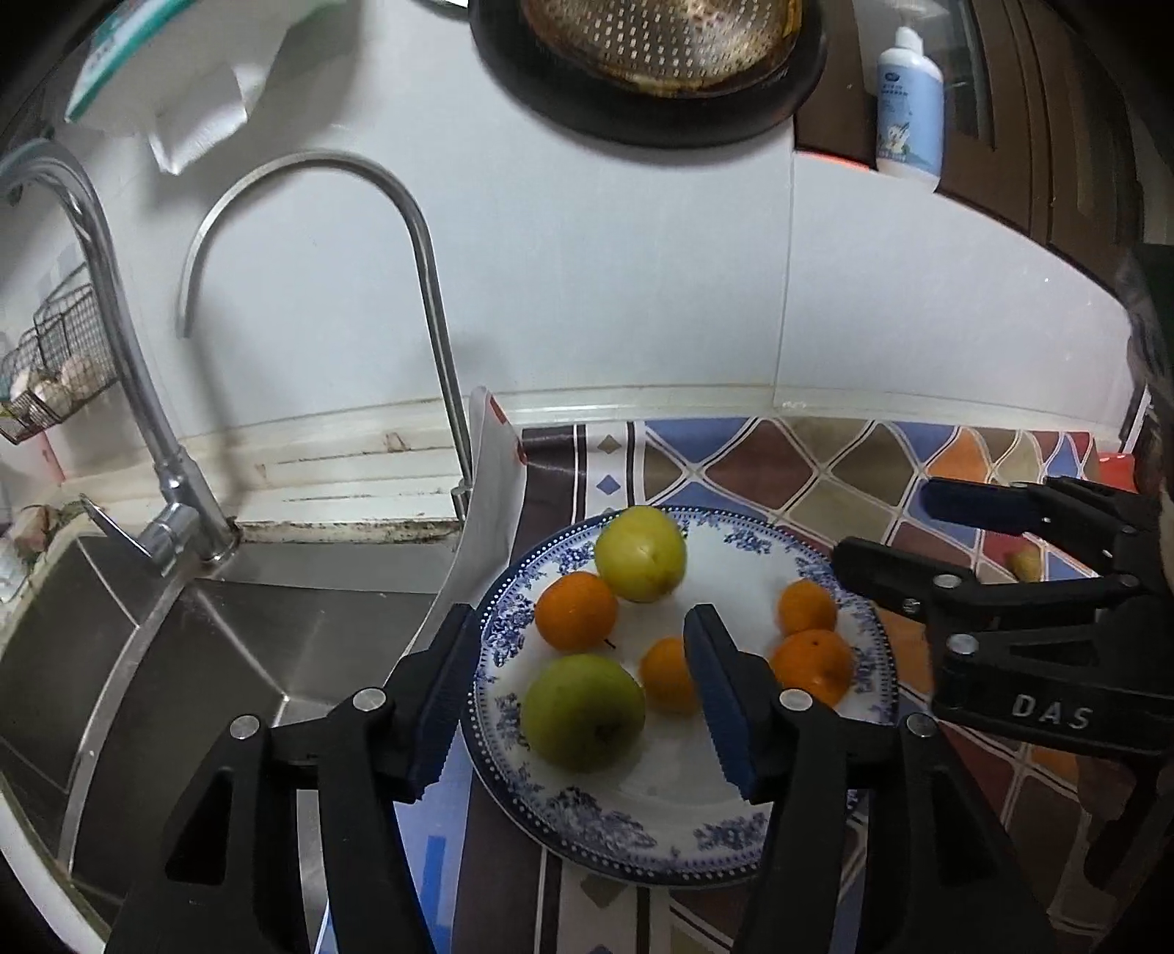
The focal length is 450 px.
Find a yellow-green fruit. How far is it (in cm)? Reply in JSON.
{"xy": [640, 555], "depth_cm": 22.2}
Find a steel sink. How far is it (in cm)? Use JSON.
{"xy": [243, 646], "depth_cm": 24.3}
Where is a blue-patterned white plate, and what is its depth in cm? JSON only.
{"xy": [661, 786], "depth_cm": 15.8}
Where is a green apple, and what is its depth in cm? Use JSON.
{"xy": [584, 712], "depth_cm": 15.1}
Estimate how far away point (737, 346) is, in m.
0.305
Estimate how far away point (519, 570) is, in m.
0.250
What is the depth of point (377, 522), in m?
0.321
